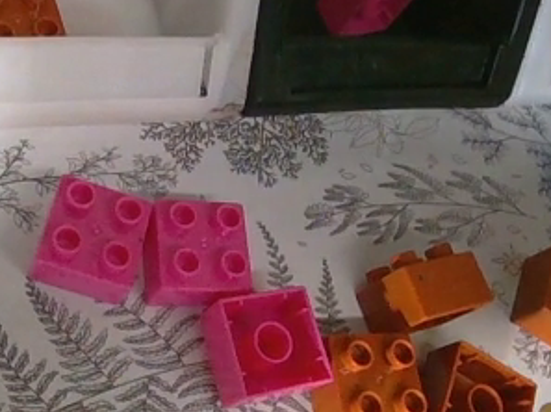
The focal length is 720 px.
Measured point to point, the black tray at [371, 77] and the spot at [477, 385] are 4 in apart.
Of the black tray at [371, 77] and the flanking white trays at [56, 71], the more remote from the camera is the black tray.
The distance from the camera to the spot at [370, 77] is 11 in.
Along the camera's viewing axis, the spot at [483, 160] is 13 in out.
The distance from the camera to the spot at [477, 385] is 10 in.
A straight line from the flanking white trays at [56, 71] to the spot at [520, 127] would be 9 in long.
